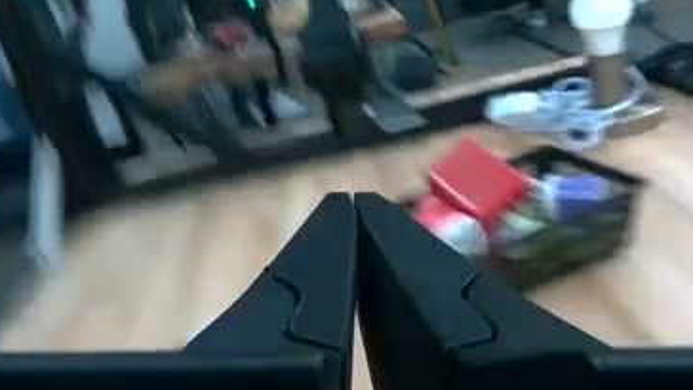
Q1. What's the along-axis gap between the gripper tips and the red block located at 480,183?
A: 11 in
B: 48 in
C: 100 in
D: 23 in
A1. A

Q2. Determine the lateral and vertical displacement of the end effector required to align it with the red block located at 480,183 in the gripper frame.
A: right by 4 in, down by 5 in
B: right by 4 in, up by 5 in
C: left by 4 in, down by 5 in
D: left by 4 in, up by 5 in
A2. A

